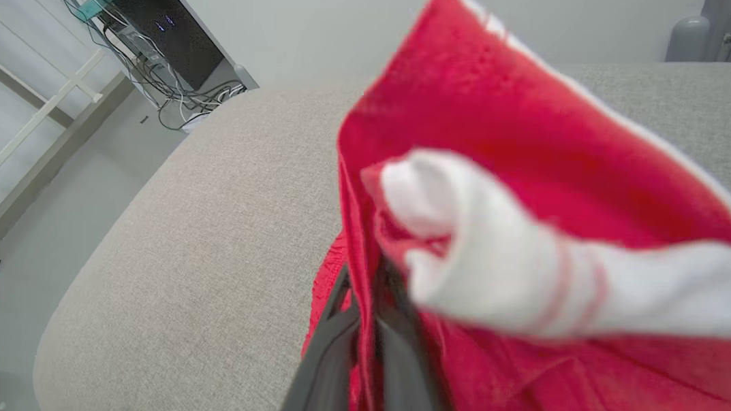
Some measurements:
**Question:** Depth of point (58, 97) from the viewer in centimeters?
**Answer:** 166.7 centimetres

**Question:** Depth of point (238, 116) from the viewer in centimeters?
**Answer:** 47.1 centimetres

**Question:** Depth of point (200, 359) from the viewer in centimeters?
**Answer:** 23.2 centimetres

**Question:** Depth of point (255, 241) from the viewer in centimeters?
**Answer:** 28.0 centimetres

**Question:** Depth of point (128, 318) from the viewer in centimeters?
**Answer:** 30.1 centimetres

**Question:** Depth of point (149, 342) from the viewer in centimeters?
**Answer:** 26.9 centimetres

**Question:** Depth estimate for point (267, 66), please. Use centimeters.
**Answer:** 90.0 centimetres

